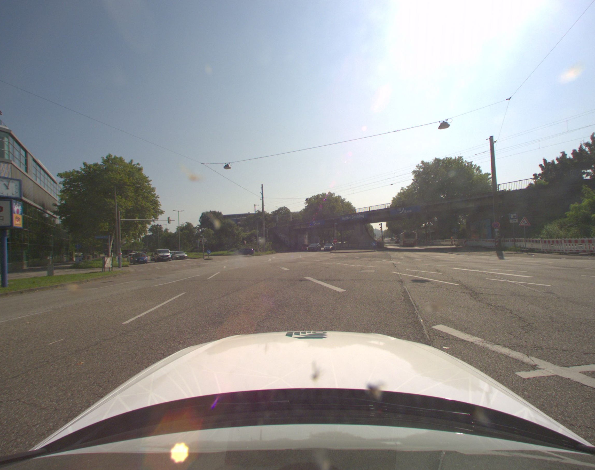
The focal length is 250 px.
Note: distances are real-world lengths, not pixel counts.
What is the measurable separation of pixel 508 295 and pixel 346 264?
8248 mm

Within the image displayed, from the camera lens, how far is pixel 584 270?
9550 mm

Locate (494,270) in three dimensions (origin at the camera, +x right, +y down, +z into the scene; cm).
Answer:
(822, 146, 1024)

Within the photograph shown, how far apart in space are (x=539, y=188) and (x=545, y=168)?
22418 millimetres

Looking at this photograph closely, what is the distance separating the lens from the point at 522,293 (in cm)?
605

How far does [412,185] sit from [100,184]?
74.0 metres

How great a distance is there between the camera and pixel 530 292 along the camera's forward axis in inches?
242

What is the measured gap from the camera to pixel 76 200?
114 feet

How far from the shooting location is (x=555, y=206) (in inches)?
969

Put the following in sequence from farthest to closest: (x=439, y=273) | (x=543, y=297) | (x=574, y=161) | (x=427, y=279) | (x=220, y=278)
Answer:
(x=574, y=161), (x=220, y=278), (x=439, y=273), (x=427, y=279), (x=543, y=297)

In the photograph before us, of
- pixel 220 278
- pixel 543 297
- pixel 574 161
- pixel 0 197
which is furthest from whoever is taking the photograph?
pixel 574 161

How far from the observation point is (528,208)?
26.4m

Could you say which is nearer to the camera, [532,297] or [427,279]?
[532,297]

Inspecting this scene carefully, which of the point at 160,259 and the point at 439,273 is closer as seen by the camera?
the point at 439,273

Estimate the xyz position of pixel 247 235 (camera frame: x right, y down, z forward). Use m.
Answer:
(-15.36, 0.08, 77.05)

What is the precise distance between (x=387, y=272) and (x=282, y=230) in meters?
57.0

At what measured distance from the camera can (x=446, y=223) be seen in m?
58.3

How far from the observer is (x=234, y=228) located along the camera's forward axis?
62.3 metres

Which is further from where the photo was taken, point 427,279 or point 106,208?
point 106,208

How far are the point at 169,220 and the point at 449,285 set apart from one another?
34.6 metres

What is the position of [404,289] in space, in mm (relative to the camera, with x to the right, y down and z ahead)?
(2922, 1473, 6766)

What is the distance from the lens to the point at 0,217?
40.4 feet

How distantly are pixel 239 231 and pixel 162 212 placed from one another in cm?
2420
